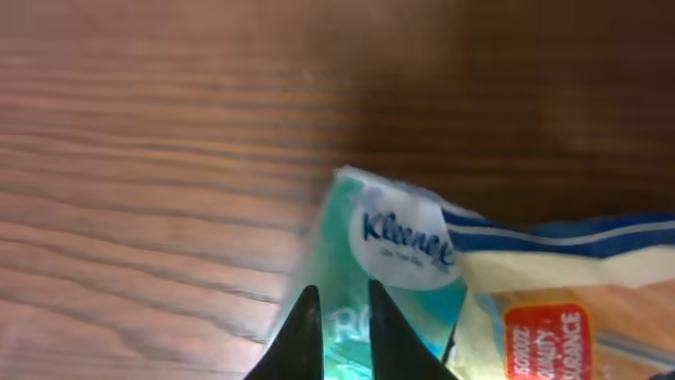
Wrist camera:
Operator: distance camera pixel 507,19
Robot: 11.8 cm
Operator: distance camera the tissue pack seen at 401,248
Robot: 9.2 cm
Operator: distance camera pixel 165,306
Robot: 13.9 cm
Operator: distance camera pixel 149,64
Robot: 13.6 cm
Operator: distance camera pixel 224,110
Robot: 13.2 cm
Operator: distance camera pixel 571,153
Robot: 11.8 cm
